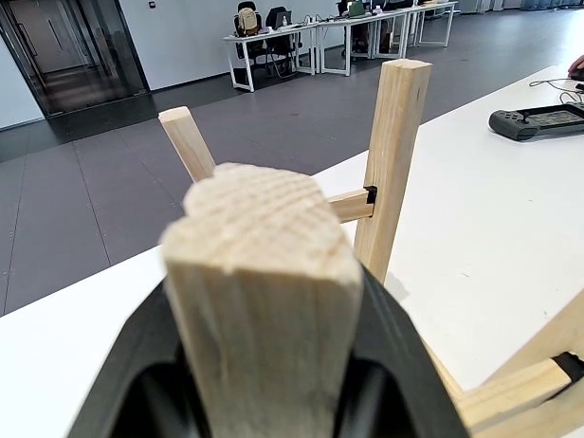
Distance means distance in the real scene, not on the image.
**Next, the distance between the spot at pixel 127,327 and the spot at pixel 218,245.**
About 0.029 m

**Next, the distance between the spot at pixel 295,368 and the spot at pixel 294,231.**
About 0.028 m

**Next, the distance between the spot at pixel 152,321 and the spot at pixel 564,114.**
About 0.929 m

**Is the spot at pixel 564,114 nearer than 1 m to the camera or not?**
Yes

